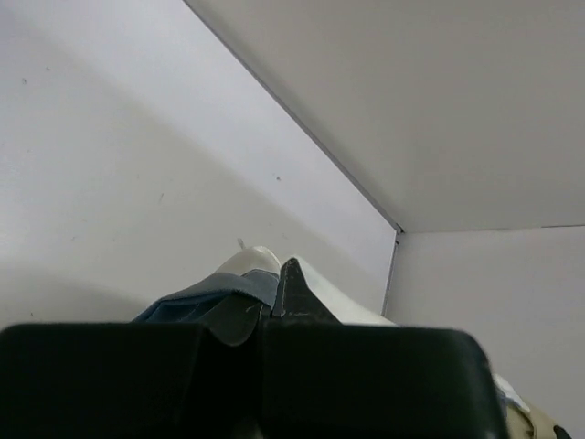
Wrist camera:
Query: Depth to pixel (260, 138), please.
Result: 70.4 cm.
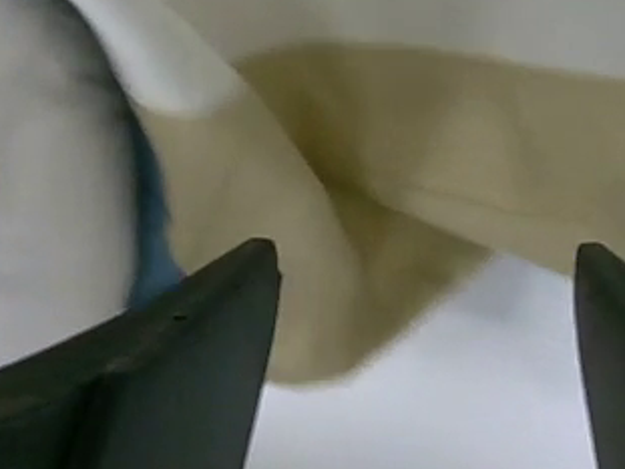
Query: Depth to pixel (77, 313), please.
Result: 23.6 cm.
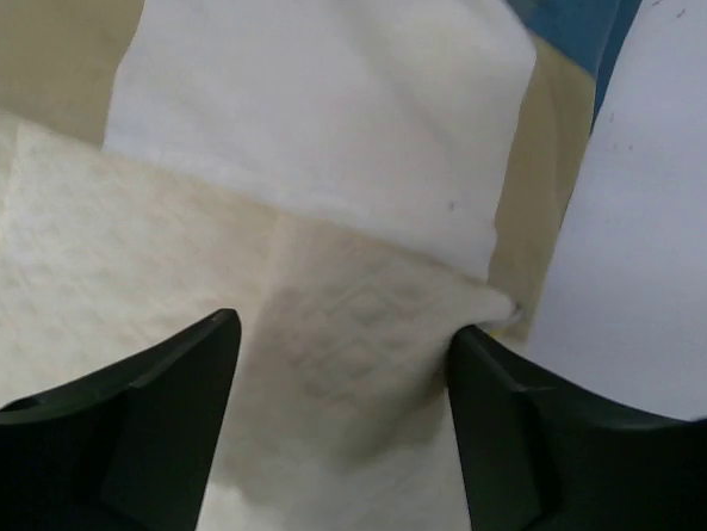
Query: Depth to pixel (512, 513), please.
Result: 8.0 cm.
